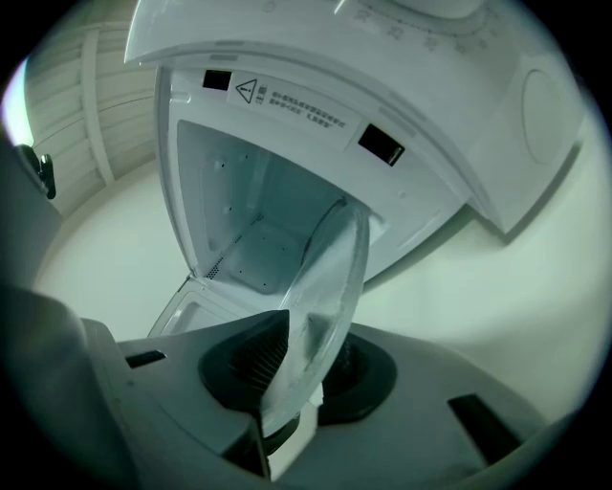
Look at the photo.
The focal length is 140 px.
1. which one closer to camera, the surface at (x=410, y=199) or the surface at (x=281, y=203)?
the surface at (x=410, y=199)
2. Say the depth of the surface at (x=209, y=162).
about 5.3 inches
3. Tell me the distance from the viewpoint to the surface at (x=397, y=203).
about 2.9 inches
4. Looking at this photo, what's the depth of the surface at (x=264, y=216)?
about 16.8 inches
